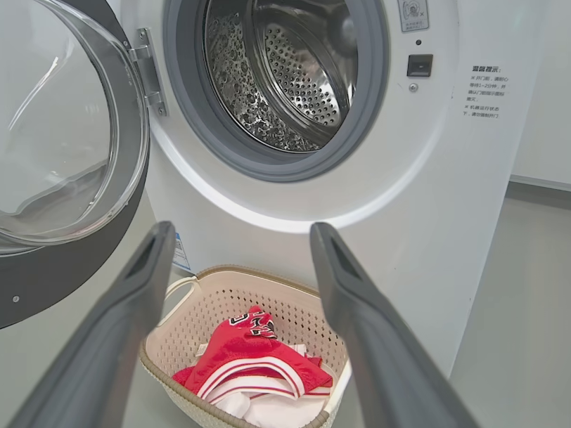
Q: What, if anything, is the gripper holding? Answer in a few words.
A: Nothing
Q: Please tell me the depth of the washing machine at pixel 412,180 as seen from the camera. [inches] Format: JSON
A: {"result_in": 16}
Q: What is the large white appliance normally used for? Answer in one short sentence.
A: It is used for washing clothes.
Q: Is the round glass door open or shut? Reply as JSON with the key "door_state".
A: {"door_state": "open"}
